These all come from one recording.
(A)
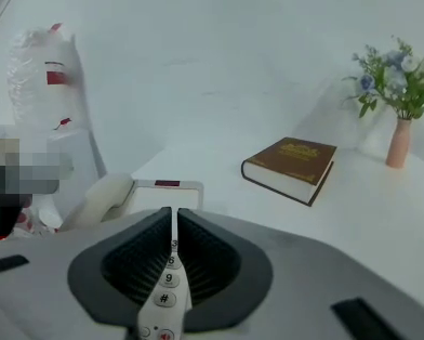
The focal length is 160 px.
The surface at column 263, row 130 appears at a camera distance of fifty-two centimetres.
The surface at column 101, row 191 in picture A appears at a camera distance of nineteen centimetres.
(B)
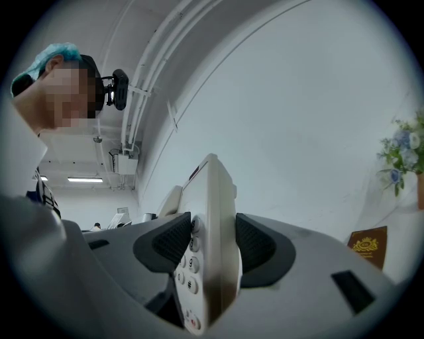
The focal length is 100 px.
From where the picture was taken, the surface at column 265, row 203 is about forty-three centimetres away.
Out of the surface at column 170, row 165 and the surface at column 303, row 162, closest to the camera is the surface at column 303, row 162.
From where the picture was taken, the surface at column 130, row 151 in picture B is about two hundred thirty centimetres away.
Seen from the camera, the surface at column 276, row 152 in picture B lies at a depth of forty centimetres.
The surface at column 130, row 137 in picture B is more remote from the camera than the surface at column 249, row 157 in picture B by one hundred fourteen centimetres.
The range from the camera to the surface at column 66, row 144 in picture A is fifty-two centimetres.
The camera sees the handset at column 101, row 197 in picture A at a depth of eighteen centimetres.
